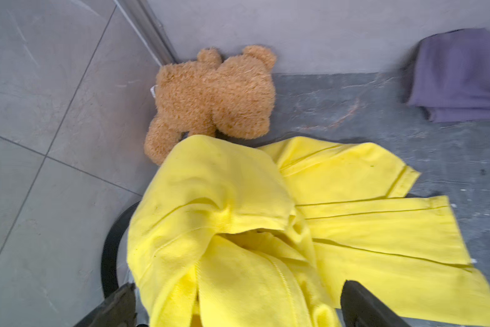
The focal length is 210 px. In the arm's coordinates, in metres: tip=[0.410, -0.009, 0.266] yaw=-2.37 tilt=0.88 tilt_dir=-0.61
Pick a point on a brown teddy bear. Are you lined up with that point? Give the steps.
Brown teddy bear: pixel (212, 94)
Where the gripper would land if lowered vertically: (267, 282)
Error right in the picture ≈ -0.079 m
Error up in the picture ≈ 0.257 m
Picture right, in the arm's axes = (cos(yaw), sin(yaw)) = (cos(-2.37), sin(-2.37)) = (-0.717, -0.697)
Picture up, in the arm's axes = (-sin(yaw), cos(yaw)) = (0.697, -0.717)
Move = error right * picture right + error up * picture up = -0.079 * (-0.717, -0.697) + 0.257 * (0.697, -0.717) = (0.236, -0.129) m
New position = tip + move = (0.410, -0.009) + (0.236, -0.129) = (0.646, -0.138) m
Distance to move = sqrt(0.236^2 + (-0.129)^2) = 0.269 m
Lined up (within 0.02 m)? 0.269 >= 0.02, so no
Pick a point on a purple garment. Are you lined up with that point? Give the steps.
Purple garment: pixel (474, 81)
Where the gripper would land if lowered vertically: (267, 282)
Error right in the picture ≈ 0.309 m
Error up in the picture ≈ 0.248 m
Picture right, in the arm's axes = (cos(yaw), sin(yaw)) = (cos(-2.37), sin(-2.37)) = (-0.717, -0.697)
Picture up, in the arm's axes = (-sin(yaw), cos(yaw)) = (0.697, -0.717)
Move = error right * picture right + error up * picture up = 0.309 * (-0.717, -0.697) + 0.248 * (0.697, -0.717) = (-0.049, -0.393) m
New position = tip + move = (0.410, -0.009) + (-0.049, -0.393) = (0.361, -0.402) m
Distance to move = sqrt((-0.049)^2 + (-0.393)^2) = 0.396 m
Lined up (within 0.02 m)? 0.396 >= 0.02, so no
